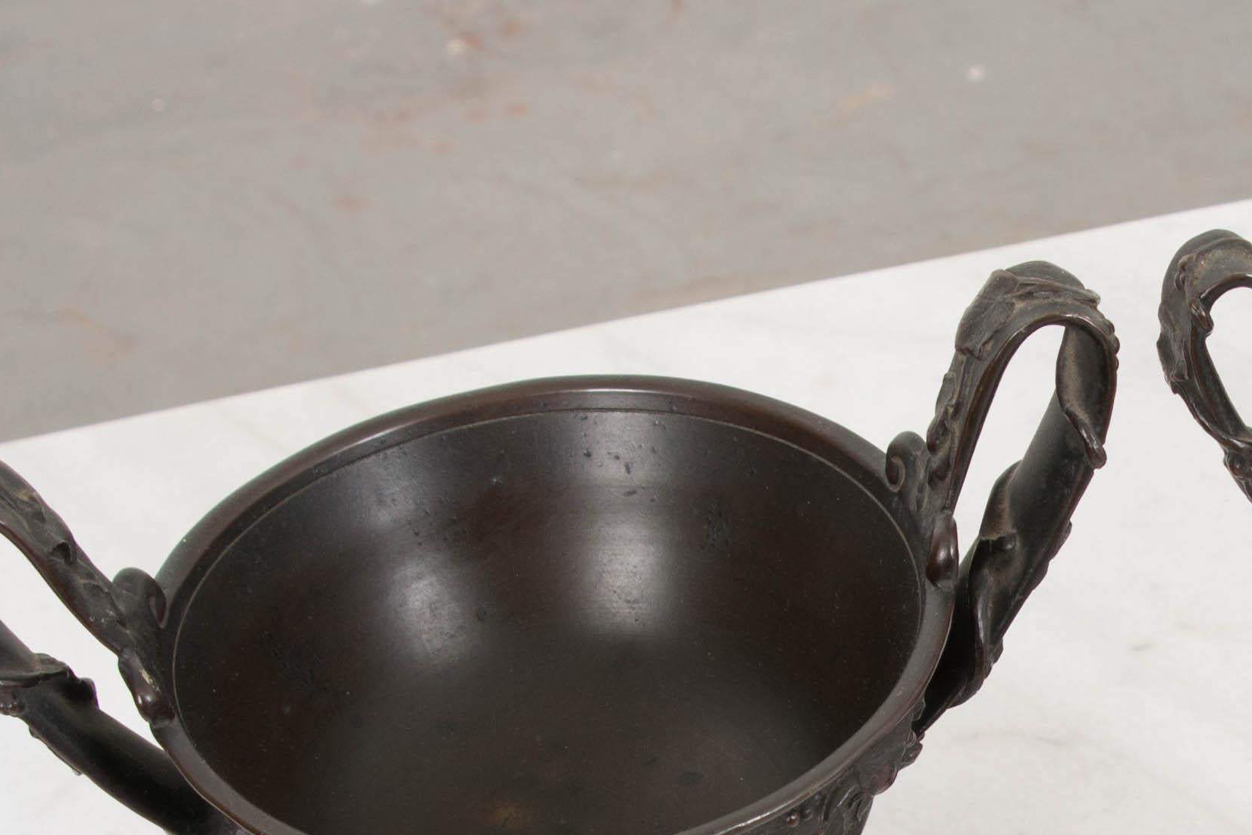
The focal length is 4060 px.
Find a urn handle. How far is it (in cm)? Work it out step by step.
Position in the image: (1022, 483)
Edge pixels: (927, 727), (1051, 264)
Apparent size = sqrt((1051 - 927)^2 + (727 - 264)^2) = 479 px
Real size ≈ 7.4 cm
Depth = focal length * real size / apparent size = 4060 * 7.4 / 479 = 62.7 cm
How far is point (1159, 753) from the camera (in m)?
0.84
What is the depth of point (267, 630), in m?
0.67
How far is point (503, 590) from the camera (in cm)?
69.7
